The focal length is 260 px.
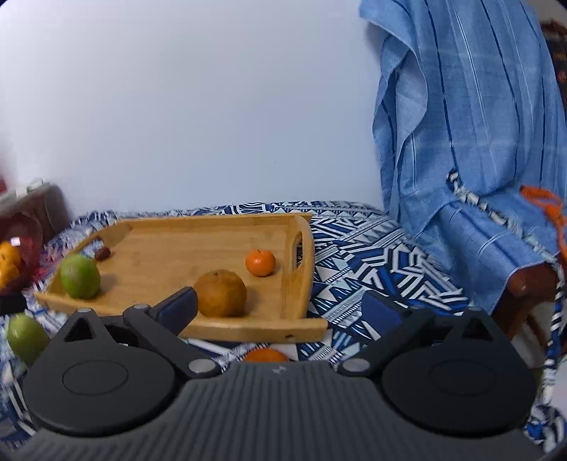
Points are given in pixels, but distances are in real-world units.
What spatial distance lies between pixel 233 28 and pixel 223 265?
1.706 feet

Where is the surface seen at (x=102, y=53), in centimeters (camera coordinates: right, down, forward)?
(-46.0, -44.6, 45.6)

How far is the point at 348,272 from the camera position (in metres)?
0.327

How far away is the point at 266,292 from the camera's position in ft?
0.927

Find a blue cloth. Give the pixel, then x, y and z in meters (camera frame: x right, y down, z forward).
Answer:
(471, 124), at (0.430, -0.230, 0.450)

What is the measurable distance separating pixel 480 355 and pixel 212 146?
24.48 inches

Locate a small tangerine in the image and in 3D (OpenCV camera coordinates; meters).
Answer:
(260, 262), at (-0.023, 0.041, 0.299)

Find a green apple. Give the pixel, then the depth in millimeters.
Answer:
(79, 276), 241 millimeters

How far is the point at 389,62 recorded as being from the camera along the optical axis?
0.442 m

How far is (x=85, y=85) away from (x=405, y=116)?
0.793m

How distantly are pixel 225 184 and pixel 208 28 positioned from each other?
39.0 centimetres

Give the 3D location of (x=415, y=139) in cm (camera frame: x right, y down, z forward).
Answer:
(27.8, -17.7, 47.3)

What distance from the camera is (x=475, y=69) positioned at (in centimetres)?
40.6

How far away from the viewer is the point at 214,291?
0.225 meters

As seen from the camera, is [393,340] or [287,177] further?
[287,177]

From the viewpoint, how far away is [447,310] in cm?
25.3

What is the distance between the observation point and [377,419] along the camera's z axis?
38 millimetres

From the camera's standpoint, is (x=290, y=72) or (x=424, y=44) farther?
(x=290, y=72)

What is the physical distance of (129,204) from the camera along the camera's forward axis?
636 mm

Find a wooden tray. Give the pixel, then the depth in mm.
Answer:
(184, 244), 388 mm

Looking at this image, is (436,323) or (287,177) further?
(287,177)

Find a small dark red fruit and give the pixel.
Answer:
(102,253)
